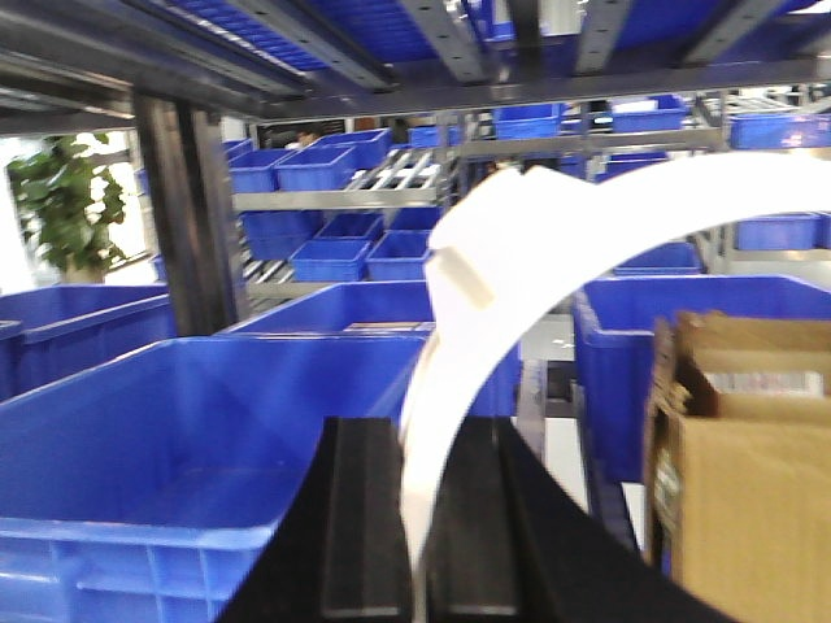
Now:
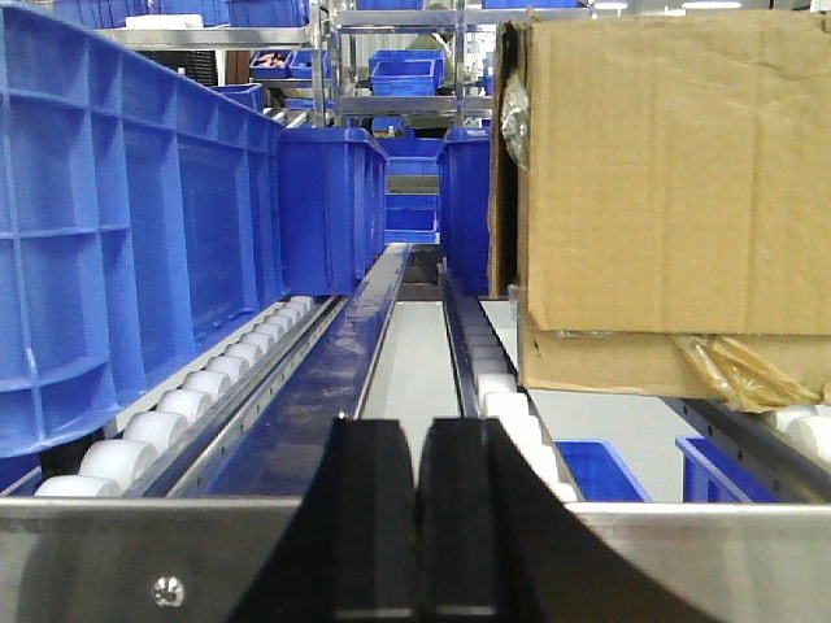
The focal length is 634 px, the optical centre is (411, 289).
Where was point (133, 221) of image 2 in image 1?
hidden
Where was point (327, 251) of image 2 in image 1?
hidden
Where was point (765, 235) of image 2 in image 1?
out of view
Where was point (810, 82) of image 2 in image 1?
out of view
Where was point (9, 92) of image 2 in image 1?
hidden
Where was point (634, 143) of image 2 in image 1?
[781, 539]
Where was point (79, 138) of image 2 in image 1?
hidden
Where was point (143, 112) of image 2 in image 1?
hidden
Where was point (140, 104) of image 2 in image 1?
hidden
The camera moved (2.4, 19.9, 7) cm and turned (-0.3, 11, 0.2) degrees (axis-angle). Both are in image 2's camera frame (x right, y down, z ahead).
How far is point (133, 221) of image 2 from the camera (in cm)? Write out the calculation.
Same point in image 1: hidden, so can't triangulate
Depth by eye ≈ 30.6 cm
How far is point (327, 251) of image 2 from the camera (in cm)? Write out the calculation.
Same point in image 1: hidden, so can't triangulate
Depth by eye ≈ 62.9 cm
